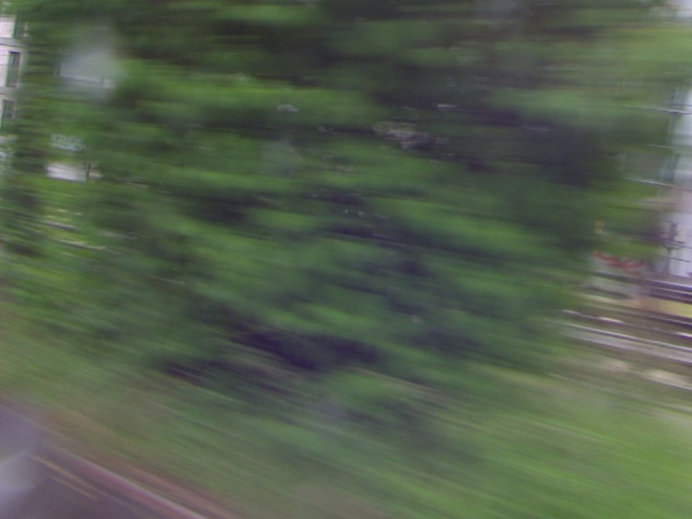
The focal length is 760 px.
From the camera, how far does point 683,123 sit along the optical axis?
3.08 metres

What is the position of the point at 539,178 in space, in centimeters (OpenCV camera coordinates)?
(86, -34, 326)

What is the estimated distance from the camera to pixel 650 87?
2.45 metres

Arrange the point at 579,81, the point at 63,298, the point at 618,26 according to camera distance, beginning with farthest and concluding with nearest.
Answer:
the point at 63,298, the point at 579,81, the point at 618,26

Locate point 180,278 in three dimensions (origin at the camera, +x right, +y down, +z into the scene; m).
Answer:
(-0.99, 0.10, 4.75)

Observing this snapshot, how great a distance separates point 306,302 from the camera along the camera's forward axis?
3745 millimetres

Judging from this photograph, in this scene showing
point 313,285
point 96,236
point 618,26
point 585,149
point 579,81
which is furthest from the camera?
point 96,236

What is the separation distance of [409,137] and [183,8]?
1.65 m

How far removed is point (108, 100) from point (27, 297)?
7.00 ft

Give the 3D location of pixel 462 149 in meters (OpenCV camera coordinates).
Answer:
(0.54, -0.49, 3.42)

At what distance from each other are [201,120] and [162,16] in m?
0.75

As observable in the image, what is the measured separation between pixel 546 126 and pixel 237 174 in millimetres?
1531

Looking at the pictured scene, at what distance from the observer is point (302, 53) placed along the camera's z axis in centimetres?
369

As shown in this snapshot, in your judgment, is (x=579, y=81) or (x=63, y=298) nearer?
(x=579, y=81)

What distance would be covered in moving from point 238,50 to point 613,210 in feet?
6.69

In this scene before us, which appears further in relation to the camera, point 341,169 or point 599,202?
point 599,202

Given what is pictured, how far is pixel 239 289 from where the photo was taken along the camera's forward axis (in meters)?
3.81

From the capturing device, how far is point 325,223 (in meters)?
3.76

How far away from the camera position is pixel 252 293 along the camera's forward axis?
363 cm

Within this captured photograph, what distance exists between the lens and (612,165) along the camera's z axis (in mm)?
3080

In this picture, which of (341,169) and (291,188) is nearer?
(341,169)

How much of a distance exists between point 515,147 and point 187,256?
1791 mm

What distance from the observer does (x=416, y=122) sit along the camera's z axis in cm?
410
